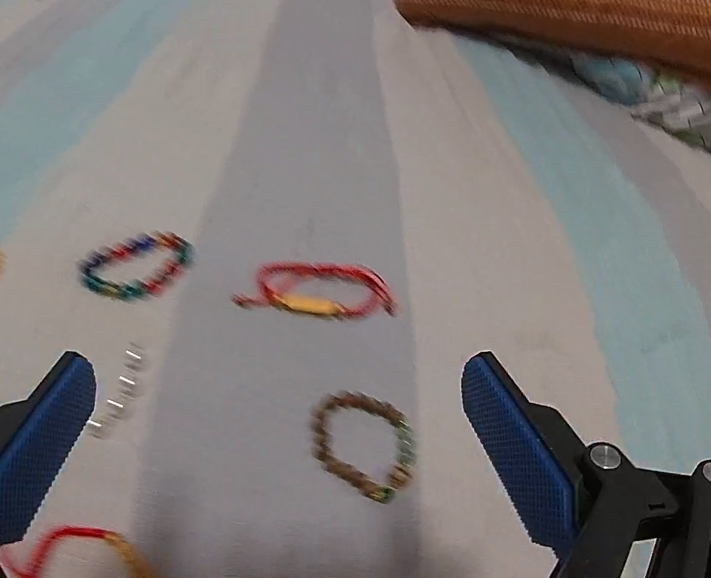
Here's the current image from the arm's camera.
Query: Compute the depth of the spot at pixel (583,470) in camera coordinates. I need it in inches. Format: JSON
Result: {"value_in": 2.8}
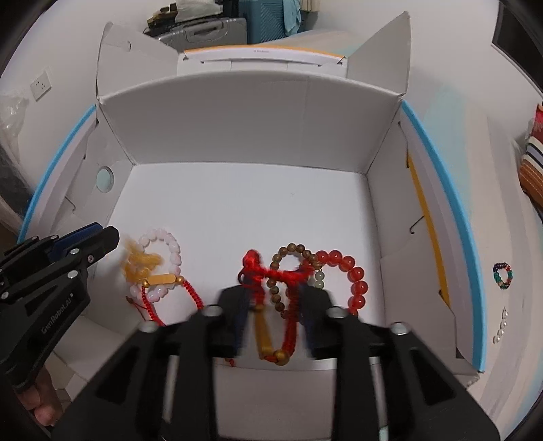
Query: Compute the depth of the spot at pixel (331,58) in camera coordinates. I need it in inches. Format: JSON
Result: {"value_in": 12.0}
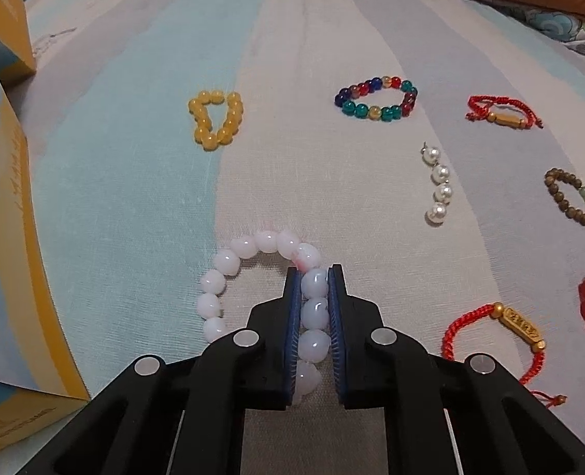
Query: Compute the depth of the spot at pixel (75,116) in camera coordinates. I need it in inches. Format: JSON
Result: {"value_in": 8.3}
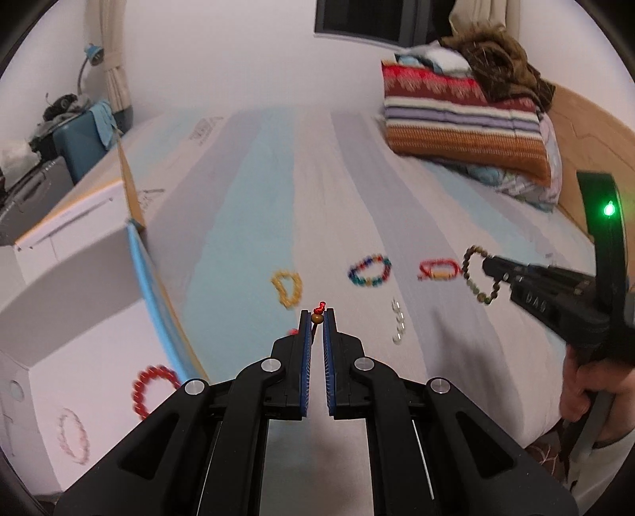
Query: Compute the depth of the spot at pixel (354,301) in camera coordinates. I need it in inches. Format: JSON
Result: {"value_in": 12.4}
